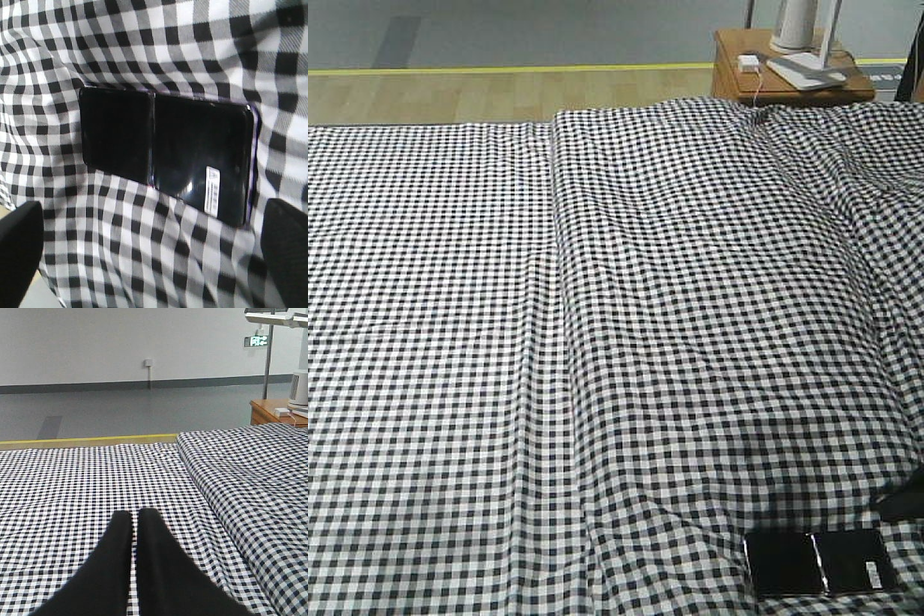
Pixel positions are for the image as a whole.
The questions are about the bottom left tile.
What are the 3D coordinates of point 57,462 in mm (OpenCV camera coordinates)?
(-355, 3, 1352)

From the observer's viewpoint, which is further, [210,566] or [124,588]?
[210,566]

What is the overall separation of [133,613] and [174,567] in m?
0.683

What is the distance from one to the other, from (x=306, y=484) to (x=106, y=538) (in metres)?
1.005

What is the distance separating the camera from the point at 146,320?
4462 mm

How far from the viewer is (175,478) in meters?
1.221

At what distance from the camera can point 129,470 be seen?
1289 mm

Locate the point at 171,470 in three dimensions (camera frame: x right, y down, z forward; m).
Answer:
(0.059, 0.028, 1.285)

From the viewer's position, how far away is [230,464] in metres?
1.191

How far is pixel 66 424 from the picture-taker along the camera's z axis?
3470mm

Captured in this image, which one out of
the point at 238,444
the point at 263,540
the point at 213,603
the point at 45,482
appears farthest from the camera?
the point at 238,444

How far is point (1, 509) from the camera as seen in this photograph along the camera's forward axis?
3.433 feet

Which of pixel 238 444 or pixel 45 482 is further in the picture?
pixel 238 444

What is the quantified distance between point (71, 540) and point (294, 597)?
50.8 cm

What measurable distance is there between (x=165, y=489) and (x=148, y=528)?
1.053 metres

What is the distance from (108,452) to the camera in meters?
1.445

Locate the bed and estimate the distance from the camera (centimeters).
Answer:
(16, 503), 107.9 centimeters

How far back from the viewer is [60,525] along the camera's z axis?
97.4cm
